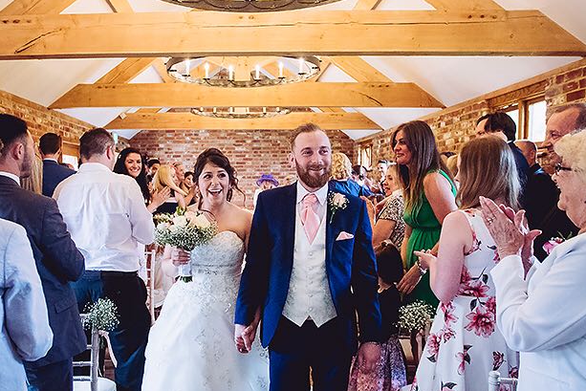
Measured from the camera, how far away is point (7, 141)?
209 cm

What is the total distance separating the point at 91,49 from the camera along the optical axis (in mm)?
4730

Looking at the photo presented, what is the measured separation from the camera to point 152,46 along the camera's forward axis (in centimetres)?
482

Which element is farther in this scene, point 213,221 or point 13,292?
point 213,221

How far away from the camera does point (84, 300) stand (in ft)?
9.41

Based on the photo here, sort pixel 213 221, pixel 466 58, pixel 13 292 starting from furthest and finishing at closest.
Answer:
pixel 466 58 > pixel 213 221 > pixel 13 292

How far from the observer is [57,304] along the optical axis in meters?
2.06

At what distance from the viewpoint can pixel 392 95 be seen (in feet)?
27.8

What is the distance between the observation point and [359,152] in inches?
539

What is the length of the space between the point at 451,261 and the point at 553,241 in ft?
1.23

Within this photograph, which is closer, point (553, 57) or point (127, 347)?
point (127, 347)

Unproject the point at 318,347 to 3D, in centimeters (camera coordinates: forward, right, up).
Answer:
(229, 11, -66)

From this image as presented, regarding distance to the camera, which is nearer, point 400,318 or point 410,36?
point 400,318

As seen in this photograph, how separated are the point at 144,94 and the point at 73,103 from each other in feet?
3.71

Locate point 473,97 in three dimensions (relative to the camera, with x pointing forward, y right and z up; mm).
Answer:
(7415, 2382, 1290)

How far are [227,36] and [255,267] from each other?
3.11 m

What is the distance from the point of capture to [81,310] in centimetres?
290

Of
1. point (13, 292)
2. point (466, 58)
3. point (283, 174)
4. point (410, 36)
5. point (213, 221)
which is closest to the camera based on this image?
point (13, 292)

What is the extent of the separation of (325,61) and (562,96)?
5085 millimetres

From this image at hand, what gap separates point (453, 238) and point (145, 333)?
5.78ft

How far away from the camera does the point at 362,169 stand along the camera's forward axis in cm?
765

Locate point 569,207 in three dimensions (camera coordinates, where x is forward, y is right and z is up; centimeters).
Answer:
(148, 72, -4)

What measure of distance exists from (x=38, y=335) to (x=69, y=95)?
7476 millimetres
